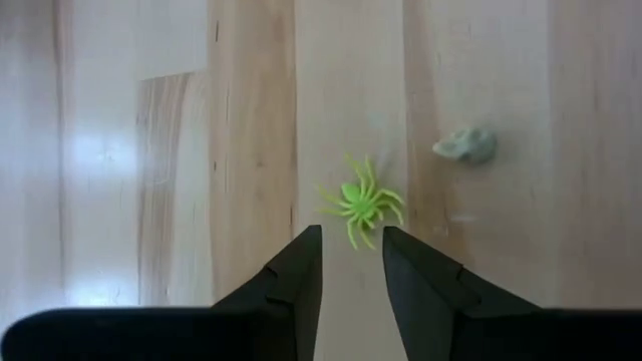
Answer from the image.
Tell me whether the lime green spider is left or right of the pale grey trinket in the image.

left

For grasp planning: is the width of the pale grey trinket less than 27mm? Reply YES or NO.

YES

